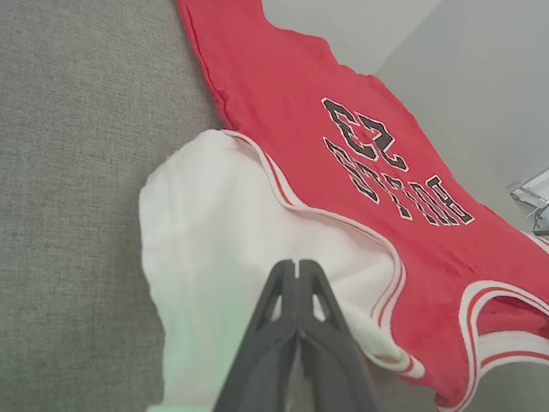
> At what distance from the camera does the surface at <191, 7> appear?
31.2 centimeters
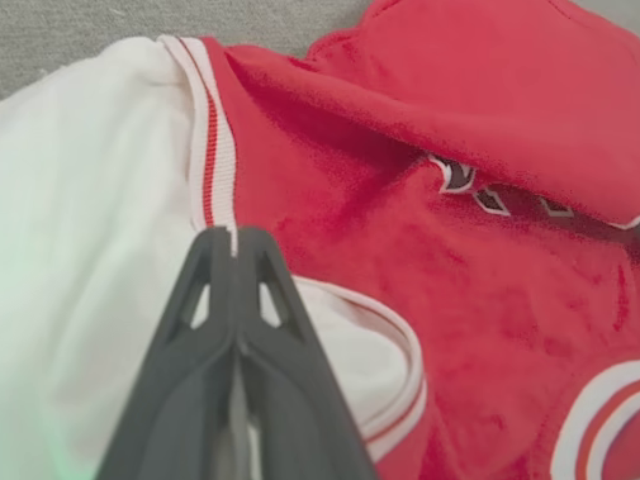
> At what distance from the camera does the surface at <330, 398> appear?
7.1 centimeters
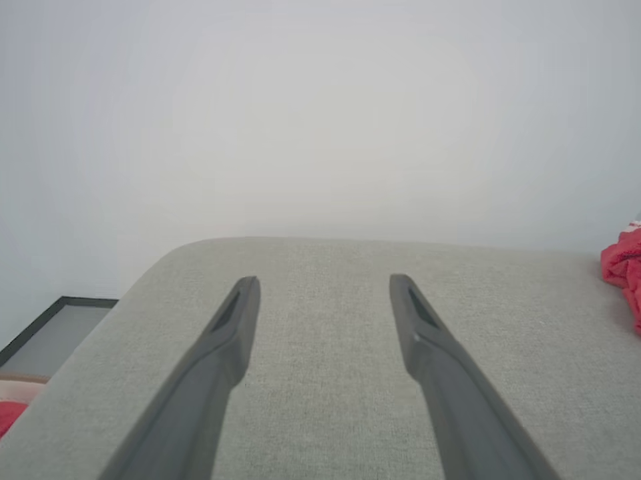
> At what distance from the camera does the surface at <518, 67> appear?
52.8 centimeters
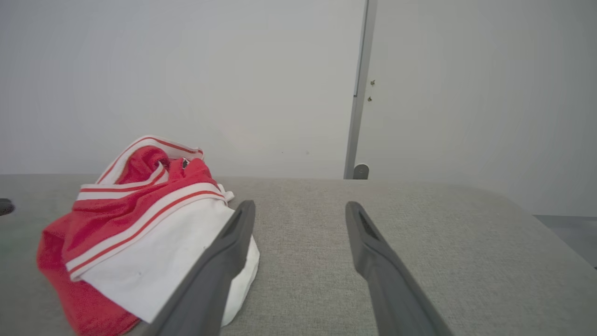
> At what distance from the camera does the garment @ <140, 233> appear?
19.0 centimeters
